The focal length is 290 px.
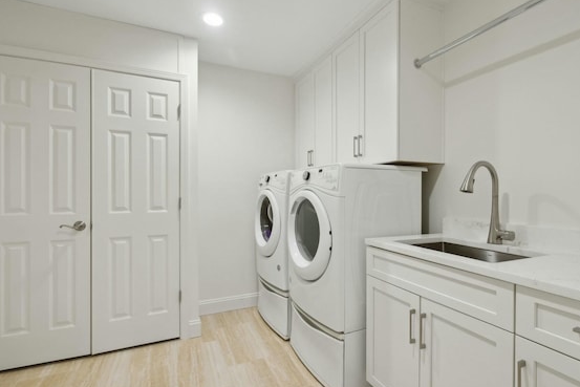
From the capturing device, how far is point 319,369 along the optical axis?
170 cm

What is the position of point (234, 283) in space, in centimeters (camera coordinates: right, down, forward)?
(-54, 90, 285)

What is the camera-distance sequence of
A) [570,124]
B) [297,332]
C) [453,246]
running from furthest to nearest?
[297,332], [453,246], [570,124]

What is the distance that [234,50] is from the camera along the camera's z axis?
2.59 meters

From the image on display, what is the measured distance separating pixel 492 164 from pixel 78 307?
280 cm

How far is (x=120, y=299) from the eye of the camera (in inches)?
83.6

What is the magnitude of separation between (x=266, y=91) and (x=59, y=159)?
1845mm

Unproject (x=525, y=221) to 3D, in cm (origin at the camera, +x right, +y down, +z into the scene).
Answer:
(120, 15, 141)

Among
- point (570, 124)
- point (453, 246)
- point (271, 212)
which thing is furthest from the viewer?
point (271, 212)

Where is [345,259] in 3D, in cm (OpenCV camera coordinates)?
(31, 37, 158)

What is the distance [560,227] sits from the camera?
128 cm

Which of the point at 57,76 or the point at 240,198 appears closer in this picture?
the point at 57,76

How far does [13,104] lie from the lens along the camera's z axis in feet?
6.35

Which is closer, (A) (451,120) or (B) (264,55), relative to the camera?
(A) (451,120)

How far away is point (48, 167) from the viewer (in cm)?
199

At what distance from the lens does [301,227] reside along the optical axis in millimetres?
2136

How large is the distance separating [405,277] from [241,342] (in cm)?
147

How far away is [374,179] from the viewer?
65.9 inches

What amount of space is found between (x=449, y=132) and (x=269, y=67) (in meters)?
1.83

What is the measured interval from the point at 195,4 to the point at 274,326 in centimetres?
242

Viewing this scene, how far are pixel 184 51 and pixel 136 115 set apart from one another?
0.64 metres

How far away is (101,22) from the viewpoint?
2137 mm
